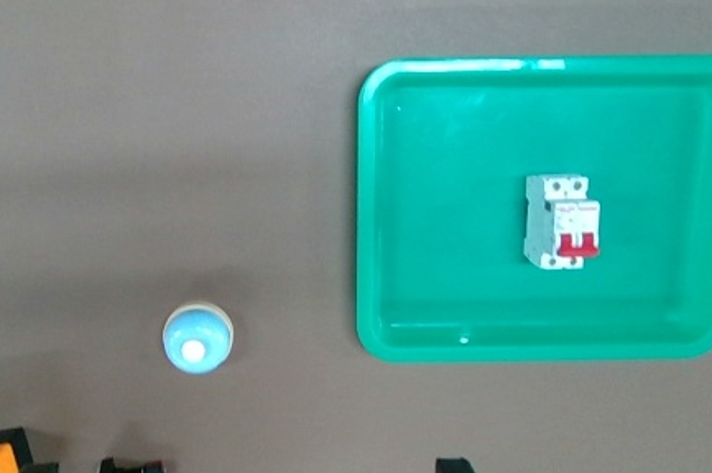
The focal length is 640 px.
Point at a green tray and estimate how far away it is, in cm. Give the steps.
Location: (660, 130)
Opposite edges: (559, 59), (559, 358)
Size in pixels = 358 − 59 = 299 px
Physical size ≈ 26.1 cm
Depth = focal length × physical size / size in pixels = 640 × 26.1 / 299 = 55.9 cm
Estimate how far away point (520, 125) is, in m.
0.552
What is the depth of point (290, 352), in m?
0.601
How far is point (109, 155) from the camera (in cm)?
56.1
